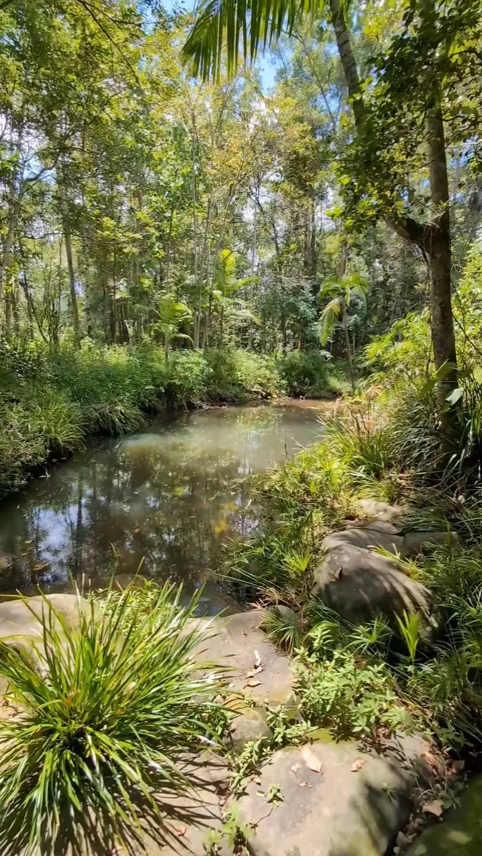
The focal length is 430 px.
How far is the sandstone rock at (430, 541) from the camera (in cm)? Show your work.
Edges: (402, 544), (460, 540)
Actual span ≈ 39.4 cm
Span in pixels = sqrt((460 - 402)^2 + (544 - 540)^2) = 58 px
Distance = focal length * actual span / span in pixels = 430 * 39.4 / 58 = 292.1 cm
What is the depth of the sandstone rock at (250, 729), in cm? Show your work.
Edges: (231, 736), (266, 718)
Actual span ≈ 17.6 cm
Span in pixels = sqrt((266 - 231)^2 + (736 - 718)^2) = 39 px
Distance = focal length * actual span / span in pixels = 430 * 17.6 / 39 = 194.1 cm
